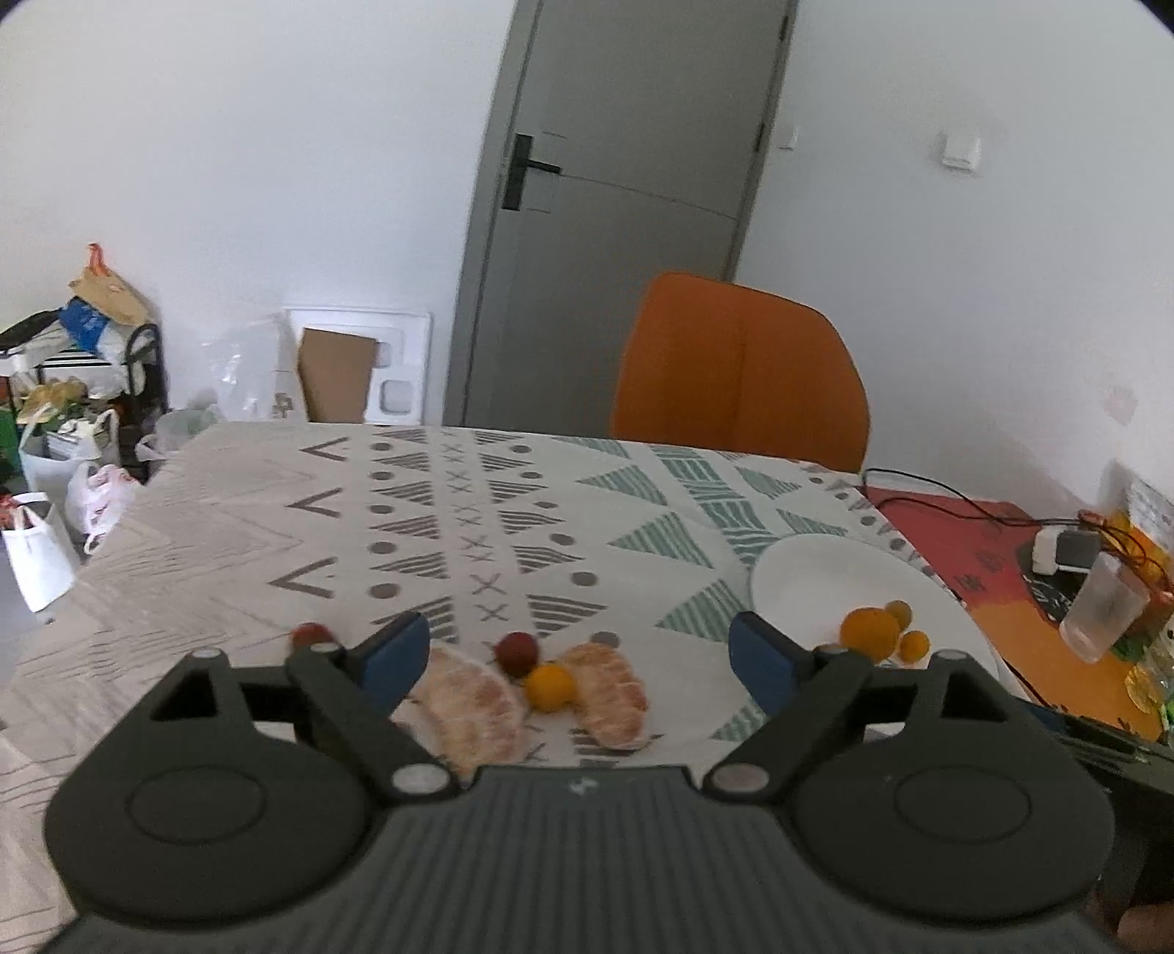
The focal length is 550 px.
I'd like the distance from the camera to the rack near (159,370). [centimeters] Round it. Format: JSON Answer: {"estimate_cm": 136}
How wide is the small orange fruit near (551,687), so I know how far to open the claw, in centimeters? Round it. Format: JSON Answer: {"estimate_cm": 3}
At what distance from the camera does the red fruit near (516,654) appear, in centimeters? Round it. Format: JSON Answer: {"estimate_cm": 27}
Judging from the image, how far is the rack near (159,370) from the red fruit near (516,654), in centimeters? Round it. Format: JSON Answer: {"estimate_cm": 180}
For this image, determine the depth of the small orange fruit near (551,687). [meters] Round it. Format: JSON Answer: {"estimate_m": 0.26}
